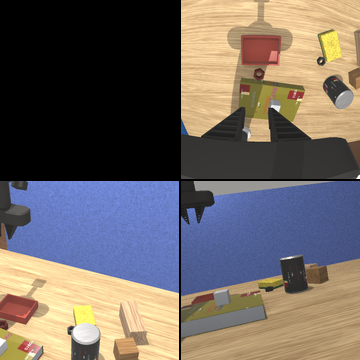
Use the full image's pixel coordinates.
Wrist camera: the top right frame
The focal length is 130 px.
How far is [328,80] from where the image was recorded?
16.43 inches

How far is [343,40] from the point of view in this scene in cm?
36.1

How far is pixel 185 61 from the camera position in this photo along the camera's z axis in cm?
36.3

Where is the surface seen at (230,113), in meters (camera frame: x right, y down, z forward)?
(-0.163, 0.097, 0.490)

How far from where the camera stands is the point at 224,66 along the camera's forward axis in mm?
387

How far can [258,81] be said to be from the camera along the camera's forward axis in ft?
1.331

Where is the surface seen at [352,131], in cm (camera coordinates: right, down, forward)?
(50.6, 25.0, 62.9)

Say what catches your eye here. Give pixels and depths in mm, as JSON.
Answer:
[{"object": "can", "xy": [338, 92], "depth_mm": 353}, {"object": "book", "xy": [262, 95], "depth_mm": 417}, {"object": "nut", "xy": [258, 77], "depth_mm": 406}, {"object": "sponge", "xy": [330, 45], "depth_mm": 343}, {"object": "block", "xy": [275, 104], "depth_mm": 405}, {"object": "tray", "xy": [260, 49], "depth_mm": 366}]

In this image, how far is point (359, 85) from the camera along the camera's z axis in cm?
39.6

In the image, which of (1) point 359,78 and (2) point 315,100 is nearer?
(1) point 359,78

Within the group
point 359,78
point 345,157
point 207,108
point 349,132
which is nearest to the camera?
point 345,157

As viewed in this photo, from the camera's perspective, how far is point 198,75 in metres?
0.394

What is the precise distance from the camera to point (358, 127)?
2.036 feet

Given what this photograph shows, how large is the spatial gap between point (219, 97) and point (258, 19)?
31.0cm

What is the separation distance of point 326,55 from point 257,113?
31.4 cm

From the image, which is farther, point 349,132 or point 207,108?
point 349,132

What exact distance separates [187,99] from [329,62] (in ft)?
1.861

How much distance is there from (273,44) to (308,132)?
1.498 feet
